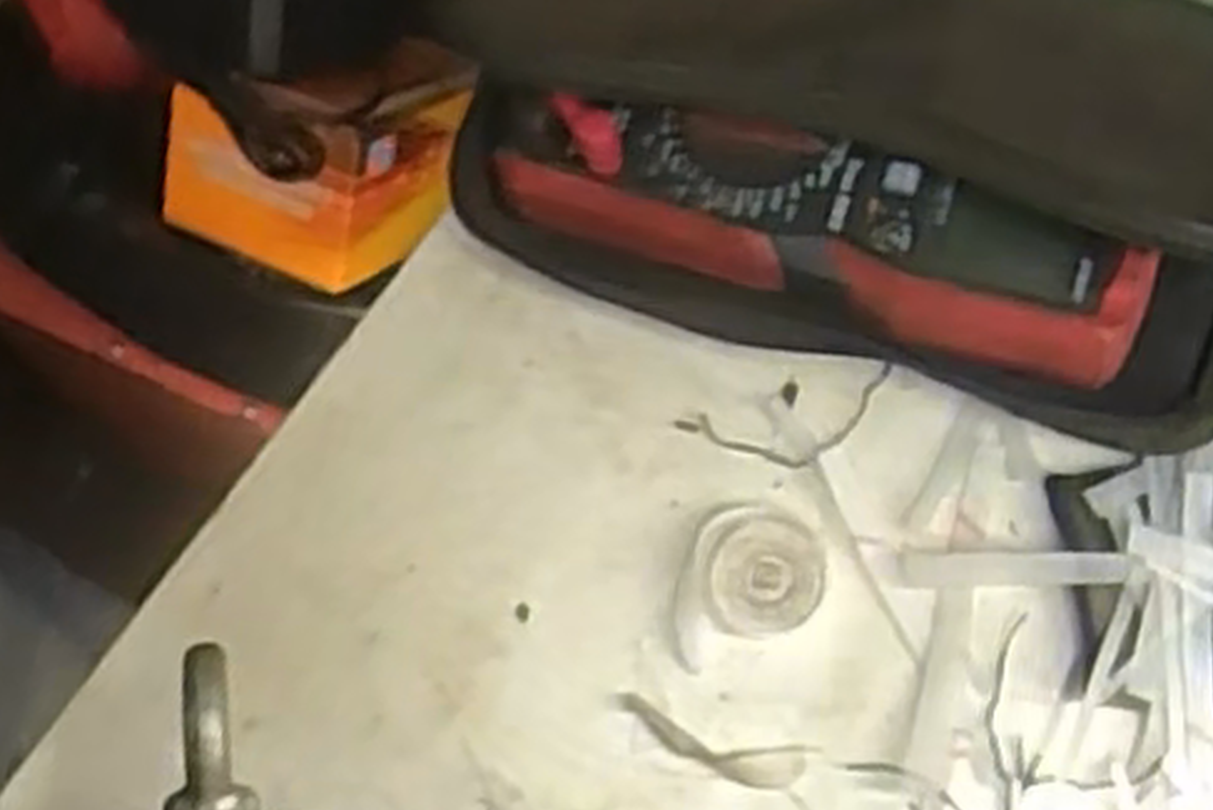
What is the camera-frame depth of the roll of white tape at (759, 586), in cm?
43.1
